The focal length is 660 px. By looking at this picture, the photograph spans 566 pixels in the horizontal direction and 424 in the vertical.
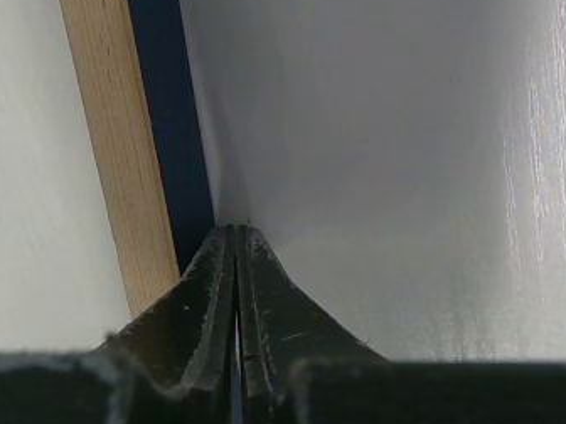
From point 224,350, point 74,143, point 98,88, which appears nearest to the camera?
point 224,350

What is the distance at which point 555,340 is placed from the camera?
138 mm

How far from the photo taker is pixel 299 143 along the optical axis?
136 mm

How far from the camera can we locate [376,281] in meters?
0.146

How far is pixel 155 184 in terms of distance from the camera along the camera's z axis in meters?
0.129

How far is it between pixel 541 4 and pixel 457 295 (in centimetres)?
6.1

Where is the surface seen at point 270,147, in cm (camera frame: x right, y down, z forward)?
(-0.3, -1.4, 13.9)

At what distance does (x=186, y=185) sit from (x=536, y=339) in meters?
0.078

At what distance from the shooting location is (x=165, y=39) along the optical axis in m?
0.126

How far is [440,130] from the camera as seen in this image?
125 millimetres

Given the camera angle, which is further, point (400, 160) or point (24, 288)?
point (24, 288)

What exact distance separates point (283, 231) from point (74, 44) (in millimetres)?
60

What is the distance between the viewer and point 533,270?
13.2 cm

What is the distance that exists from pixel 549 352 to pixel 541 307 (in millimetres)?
11

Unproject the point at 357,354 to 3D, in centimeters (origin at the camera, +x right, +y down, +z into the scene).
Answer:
(0.9, 1.7, 8.2)

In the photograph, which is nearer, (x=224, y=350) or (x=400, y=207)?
(x=224, y=350)

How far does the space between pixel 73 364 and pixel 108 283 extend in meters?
0.147

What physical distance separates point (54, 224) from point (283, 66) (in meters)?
0.081

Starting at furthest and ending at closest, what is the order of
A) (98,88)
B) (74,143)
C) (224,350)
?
(74,143), (98,88), (224,350)

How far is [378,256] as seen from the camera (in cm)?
14.3

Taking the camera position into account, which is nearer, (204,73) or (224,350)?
(224,350)

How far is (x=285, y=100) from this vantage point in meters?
0.133

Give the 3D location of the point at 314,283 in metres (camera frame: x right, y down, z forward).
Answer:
(0.007, 0.016, 0.152)
